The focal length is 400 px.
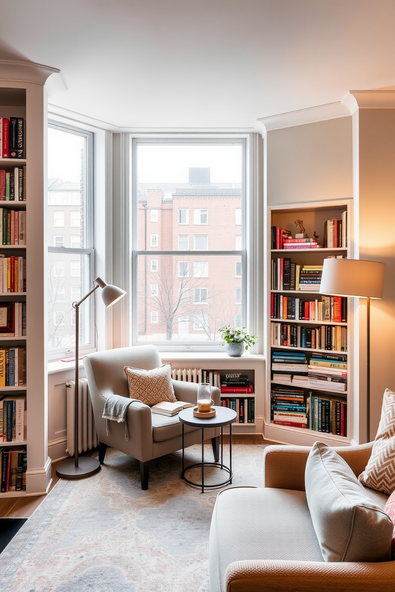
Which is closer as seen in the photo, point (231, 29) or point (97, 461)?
point (231, 29)

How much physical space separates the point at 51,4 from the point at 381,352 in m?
3.14

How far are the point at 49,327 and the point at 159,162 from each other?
2005mm

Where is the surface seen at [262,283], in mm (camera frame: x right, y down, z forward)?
(650, -126, 4008)

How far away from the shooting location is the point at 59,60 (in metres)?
2.66

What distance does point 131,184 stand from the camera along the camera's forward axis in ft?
13.4

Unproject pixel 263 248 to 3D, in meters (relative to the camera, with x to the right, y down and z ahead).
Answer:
(0.66, -0.47, 3.97)

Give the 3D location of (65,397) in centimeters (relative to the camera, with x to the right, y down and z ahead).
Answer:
(-112, 86, 338)

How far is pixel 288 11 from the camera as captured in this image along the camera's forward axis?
84.7 inches

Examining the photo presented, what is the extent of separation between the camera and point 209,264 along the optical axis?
413cm

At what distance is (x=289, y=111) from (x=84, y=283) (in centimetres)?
245

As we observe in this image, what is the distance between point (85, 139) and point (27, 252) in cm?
169

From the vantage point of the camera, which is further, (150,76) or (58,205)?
(58,205)

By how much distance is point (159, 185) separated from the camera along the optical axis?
4.13 metres

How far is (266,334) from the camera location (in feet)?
12.3

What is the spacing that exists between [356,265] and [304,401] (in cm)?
145

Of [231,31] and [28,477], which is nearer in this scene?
[231,31]

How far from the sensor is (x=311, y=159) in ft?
11.7

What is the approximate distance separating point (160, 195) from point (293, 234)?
142 centimetres

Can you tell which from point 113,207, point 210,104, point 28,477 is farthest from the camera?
point 113,207

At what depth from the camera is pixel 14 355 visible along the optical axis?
279cm

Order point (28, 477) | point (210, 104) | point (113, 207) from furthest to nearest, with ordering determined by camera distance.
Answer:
point (113, 207) → point (210, 104) → point (28, 477)

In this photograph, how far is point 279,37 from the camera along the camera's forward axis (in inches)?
94.1
